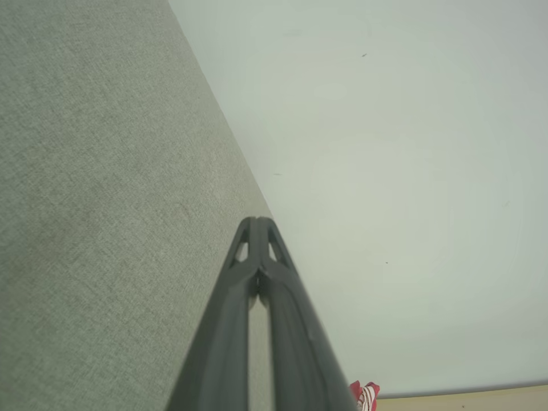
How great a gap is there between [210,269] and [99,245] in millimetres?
115

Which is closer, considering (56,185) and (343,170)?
(56,185)

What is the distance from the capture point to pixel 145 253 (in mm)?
182

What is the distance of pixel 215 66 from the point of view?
21.24 inches

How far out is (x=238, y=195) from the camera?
14.83 inches

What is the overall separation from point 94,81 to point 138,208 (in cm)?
9.2

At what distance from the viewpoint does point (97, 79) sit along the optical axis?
184mm

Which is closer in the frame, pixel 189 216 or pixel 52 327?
pixel 52 327

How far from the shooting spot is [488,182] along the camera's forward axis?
2.050ft

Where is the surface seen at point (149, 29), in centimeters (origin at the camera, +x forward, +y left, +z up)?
(28.3, 13.0, 18.6)

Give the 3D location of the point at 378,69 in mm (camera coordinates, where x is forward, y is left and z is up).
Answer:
(548, -197, 257)

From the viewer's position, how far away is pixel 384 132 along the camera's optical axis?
61.1 cm

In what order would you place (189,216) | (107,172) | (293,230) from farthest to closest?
(293,230) → (189,216) → (107,172)

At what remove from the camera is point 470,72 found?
1.788 feet

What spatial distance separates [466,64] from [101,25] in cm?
60.5

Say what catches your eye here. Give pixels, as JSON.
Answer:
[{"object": "garment", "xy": [364, 395]}]

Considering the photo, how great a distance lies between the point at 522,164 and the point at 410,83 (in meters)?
0.28

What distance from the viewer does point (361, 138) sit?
61.8 centimetres
